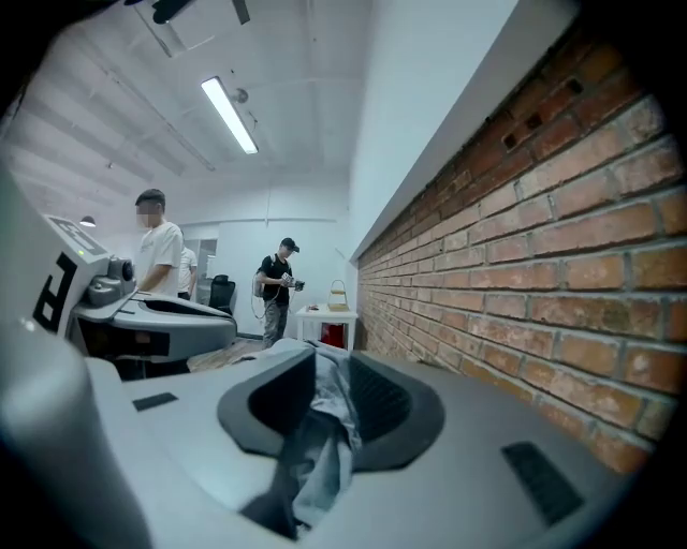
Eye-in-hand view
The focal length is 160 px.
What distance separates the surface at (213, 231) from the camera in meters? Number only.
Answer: 2.7
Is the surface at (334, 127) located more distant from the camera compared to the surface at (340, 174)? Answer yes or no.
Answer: no
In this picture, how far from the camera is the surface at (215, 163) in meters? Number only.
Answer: 2.4
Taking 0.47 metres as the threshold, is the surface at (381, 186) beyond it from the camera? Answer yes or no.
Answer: yes
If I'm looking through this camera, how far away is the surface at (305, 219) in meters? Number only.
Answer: 2.6
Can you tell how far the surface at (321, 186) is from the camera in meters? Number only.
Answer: 2.6
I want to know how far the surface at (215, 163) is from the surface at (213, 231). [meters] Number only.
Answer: 1.4
